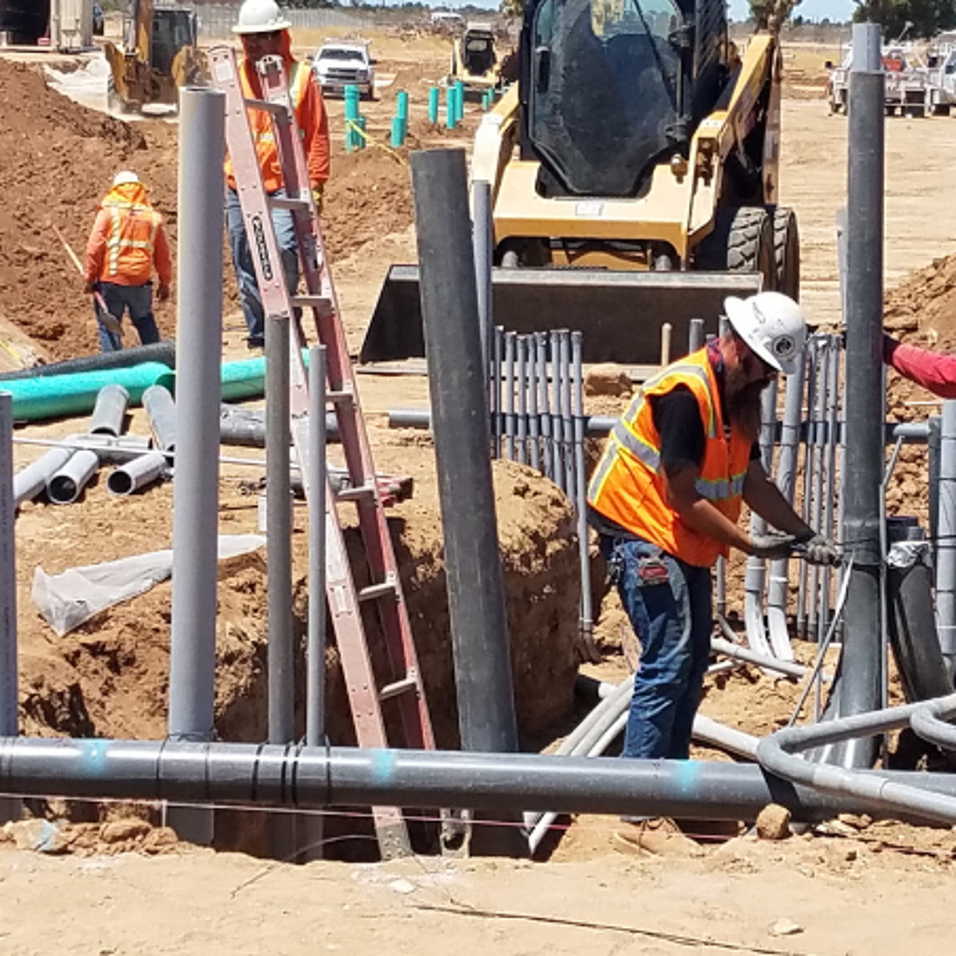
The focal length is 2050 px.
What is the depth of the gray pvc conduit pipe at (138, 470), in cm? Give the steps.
Opposite edges: (107, 490), (169, 458)
Actual span: about 28.6 cm
Apparent span = sqrt((169 - 107)^2 + (490 - 458)^2) = 70 px
Depth = focal length * actual span / apparent span = 2050 * 28.6 / 70 = 837.6 cm
